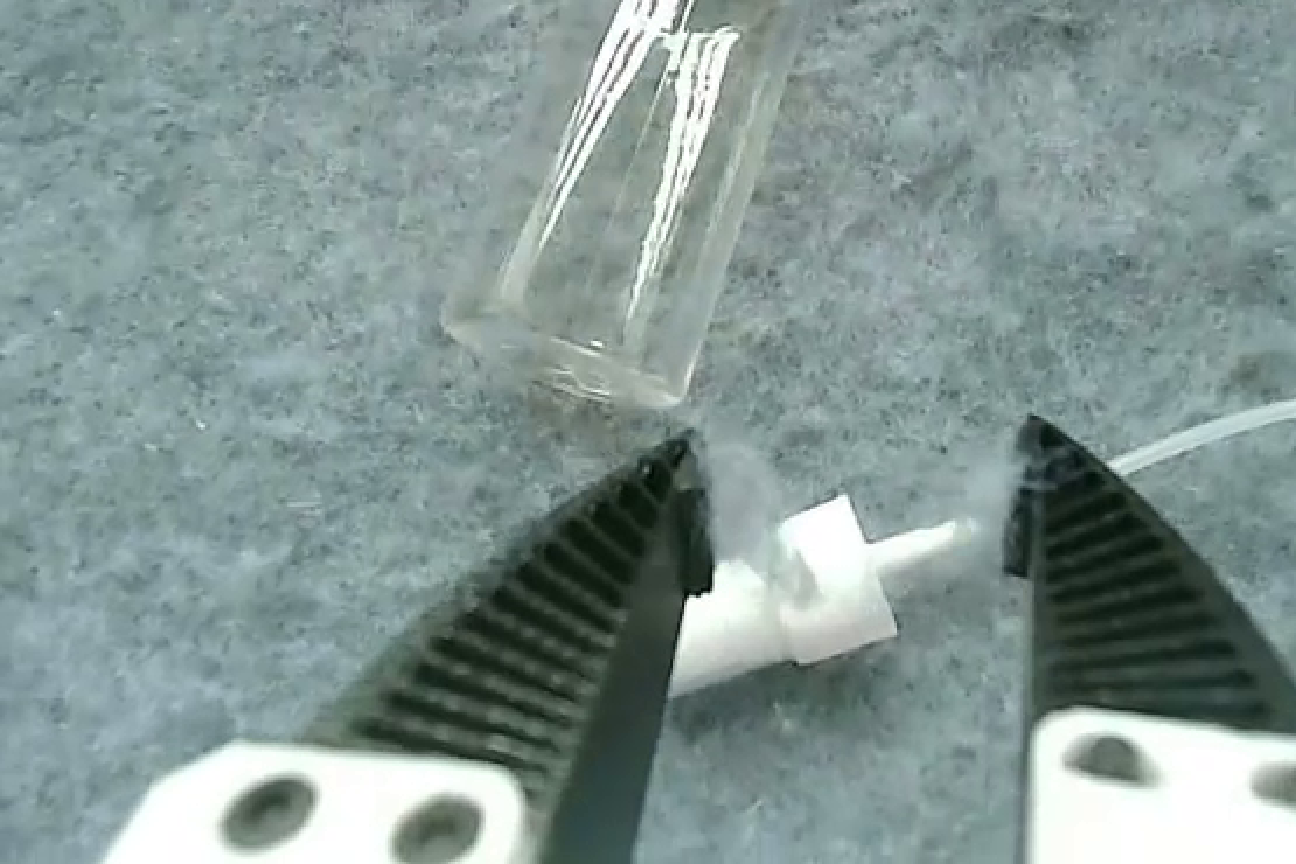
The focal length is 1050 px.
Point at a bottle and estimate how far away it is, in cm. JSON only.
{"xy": [598, 302], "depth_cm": 19.7}
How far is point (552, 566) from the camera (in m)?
0.107
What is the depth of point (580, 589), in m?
0.104
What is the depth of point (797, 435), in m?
0.187
